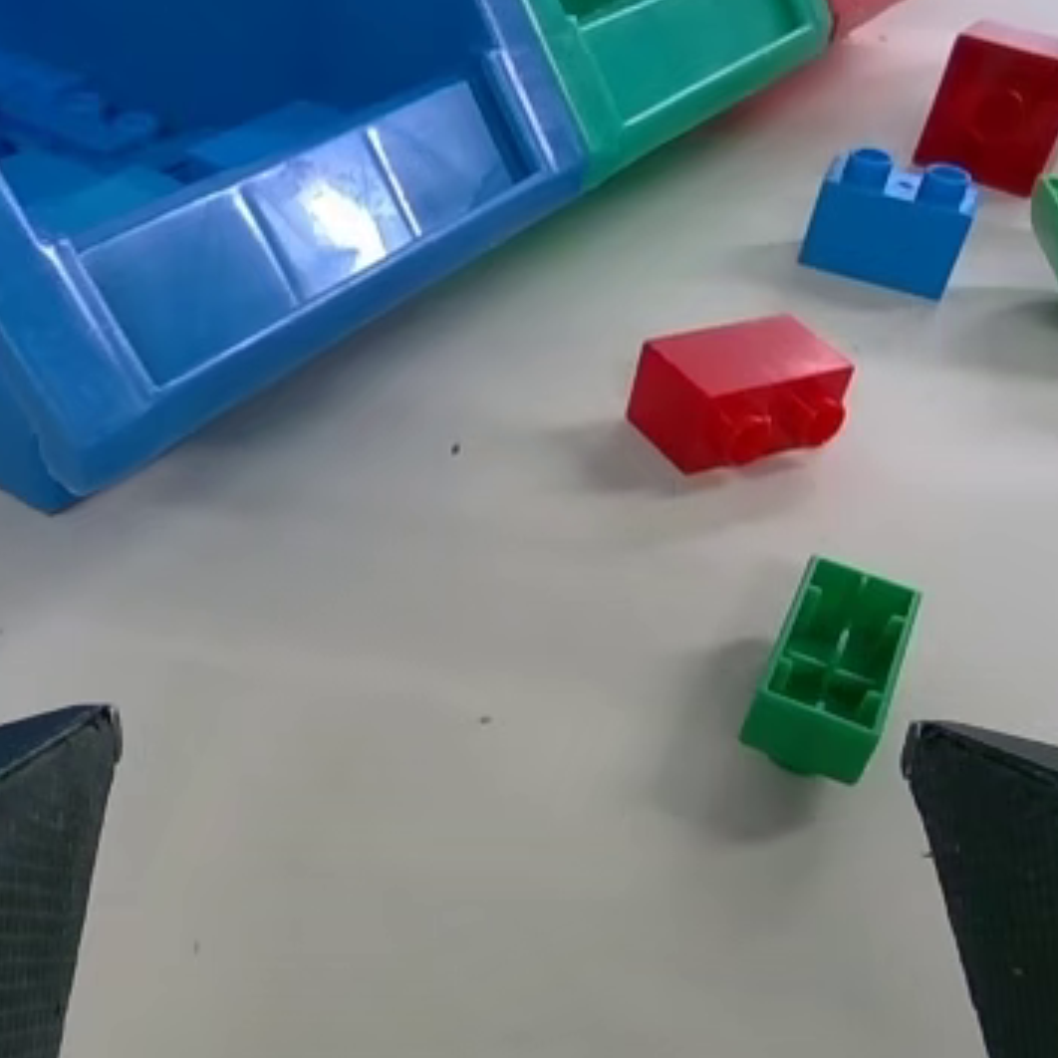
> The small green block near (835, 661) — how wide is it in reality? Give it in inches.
0.7in
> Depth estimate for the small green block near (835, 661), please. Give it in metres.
0.158m
